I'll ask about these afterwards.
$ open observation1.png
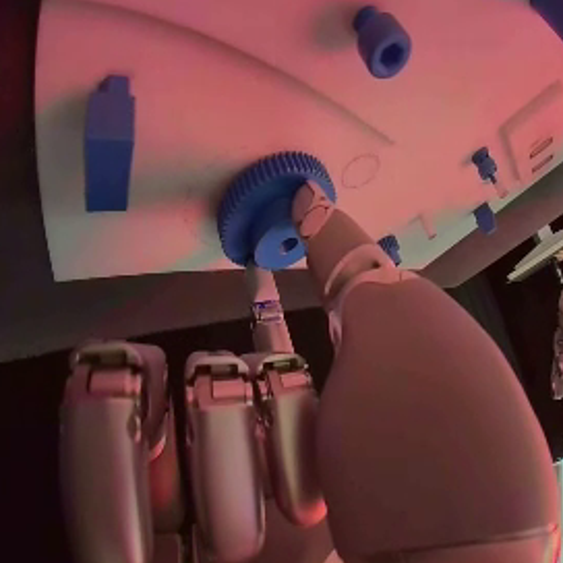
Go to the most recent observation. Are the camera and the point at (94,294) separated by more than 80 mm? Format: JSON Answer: {"answer": true}
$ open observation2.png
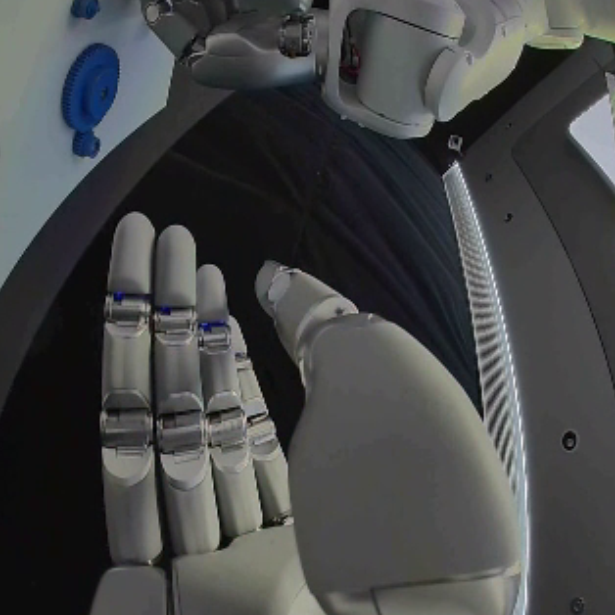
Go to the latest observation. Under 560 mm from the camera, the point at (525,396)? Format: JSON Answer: {"answer": false}
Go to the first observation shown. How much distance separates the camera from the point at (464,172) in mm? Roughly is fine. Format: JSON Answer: {"answer_mm": 174}
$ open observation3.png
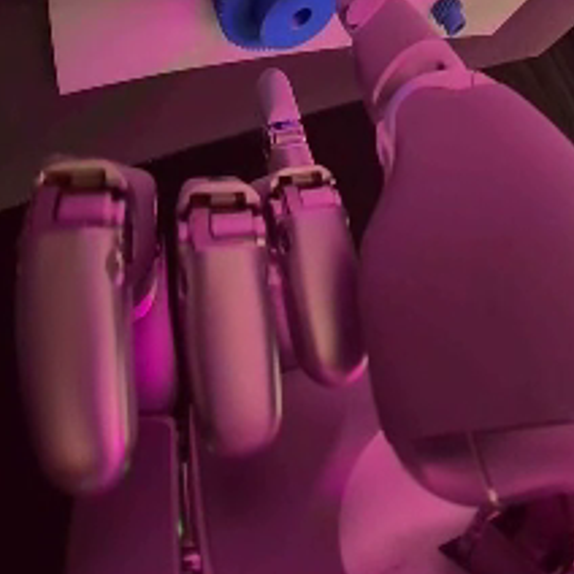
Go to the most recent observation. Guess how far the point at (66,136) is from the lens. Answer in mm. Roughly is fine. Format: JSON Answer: {"answer_mm": 166}
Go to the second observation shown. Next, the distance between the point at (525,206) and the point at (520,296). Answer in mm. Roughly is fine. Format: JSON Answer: {"answer_mm": 706}
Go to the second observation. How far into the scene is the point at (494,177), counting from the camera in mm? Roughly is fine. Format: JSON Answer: {"answer_mm": 2079}
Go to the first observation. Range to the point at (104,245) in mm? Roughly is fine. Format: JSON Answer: {"answer_mm": 120}
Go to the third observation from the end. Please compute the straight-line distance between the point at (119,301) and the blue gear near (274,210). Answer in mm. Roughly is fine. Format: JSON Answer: {"answer_mm": 110}
